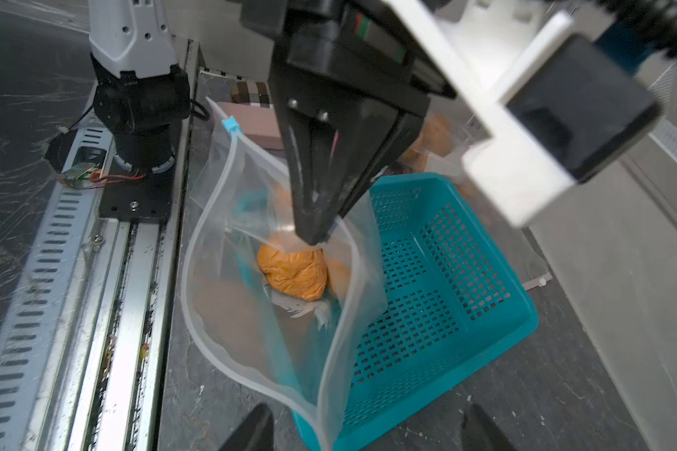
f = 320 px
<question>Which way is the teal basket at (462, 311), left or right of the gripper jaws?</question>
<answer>Easy: right.</answer>
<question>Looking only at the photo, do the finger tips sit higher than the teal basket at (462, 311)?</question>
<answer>No.</answer>
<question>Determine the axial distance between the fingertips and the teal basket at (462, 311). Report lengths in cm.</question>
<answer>34.1 cm from the fingertips.</answer>
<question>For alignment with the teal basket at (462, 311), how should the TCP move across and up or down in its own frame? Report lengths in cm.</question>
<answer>It's 13.6 cm to the right and 24.1 cm down in the gripper's frame.</answer>
